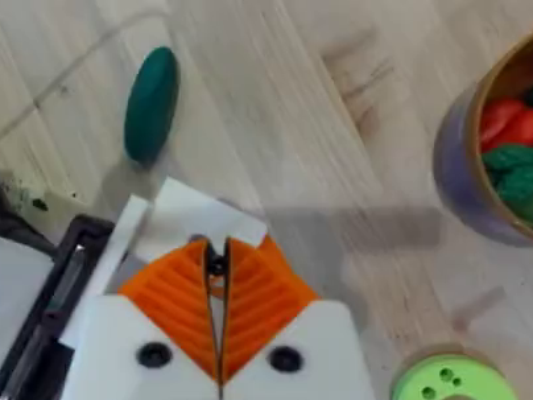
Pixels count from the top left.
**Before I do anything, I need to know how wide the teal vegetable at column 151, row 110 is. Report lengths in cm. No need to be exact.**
4

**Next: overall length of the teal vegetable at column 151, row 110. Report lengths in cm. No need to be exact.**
9

